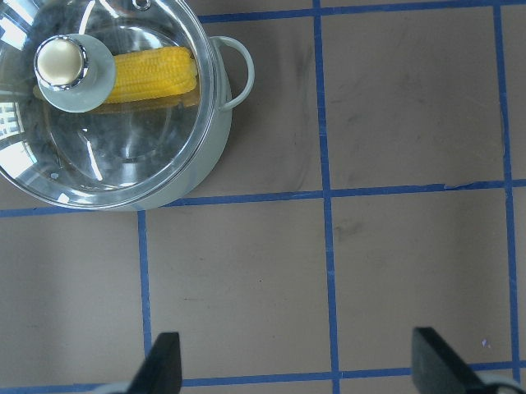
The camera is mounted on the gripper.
For the fingers to line up with the lid located at (124, 157), the hand should shift 17.9 centimetres to the left.
In the gripper's camera frame, the direction toward the lid located at (124, 157) is up.
